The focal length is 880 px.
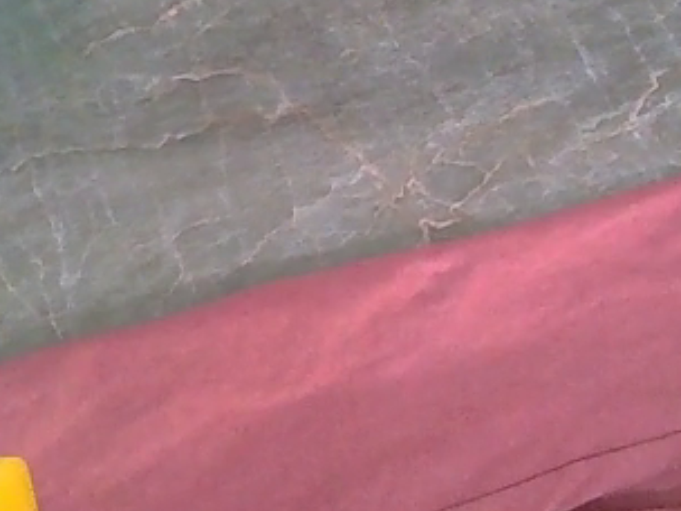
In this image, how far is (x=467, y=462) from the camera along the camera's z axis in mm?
300

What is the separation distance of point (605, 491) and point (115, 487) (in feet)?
0.522

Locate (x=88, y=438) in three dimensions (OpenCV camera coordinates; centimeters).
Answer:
(-8.0, 5.7, 28.7)

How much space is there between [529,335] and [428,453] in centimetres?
5.2

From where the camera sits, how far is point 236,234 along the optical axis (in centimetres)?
30.5

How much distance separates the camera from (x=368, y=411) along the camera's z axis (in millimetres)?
300

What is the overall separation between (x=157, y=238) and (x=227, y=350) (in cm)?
4.6

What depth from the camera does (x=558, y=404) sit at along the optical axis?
303mm

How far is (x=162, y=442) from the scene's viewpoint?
289 mm

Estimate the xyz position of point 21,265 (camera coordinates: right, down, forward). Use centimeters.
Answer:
(-10.7, 0.3, 29.8)

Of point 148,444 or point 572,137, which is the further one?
point 572,137

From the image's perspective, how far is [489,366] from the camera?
0.304 meters

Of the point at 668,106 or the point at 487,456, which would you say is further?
the point at 668,106

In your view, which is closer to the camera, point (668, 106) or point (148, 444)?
point (148, 444)

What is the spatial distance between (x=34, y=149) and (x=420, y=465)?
0.169 m

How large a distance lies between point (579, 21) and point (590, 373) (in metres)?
0.130

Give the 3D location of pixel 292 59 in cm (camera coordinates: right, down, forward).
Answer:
(-1.7, -7.1, 31.4)

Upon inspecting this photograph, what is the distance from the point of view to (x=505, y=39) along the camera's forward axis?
12.67 inches

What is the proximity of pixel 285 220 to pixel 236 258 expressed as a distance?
0.021m

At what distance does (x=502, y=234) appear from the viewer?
306 mm

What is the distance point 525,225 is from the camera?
30.8 cm
